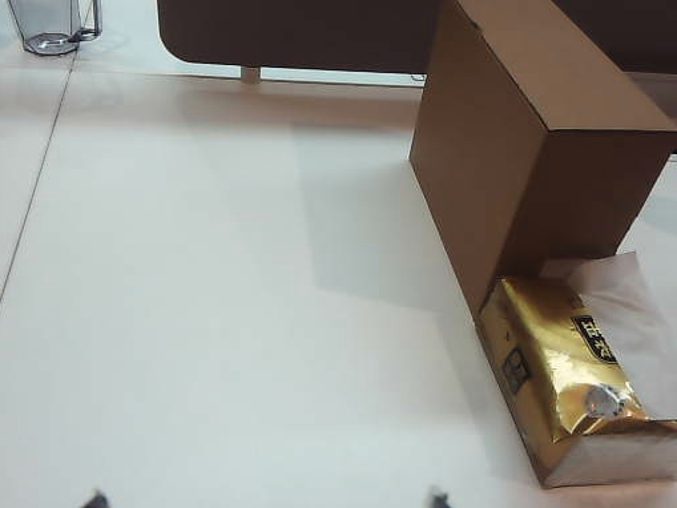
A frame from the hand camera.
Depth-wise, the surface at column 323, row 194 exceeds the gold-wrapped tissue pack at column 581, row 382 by 8.6 inches.
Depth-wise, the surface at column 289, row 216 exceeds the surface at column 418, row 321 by 3.1 inches.
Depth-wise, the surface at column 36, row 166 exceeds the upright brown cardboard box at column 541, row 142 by 7.3 inches.
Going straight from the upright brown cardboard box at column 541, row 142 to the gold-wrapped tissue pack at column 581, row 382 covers 5.9 inches.
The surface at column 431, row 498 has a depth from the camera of 14.4 inches.
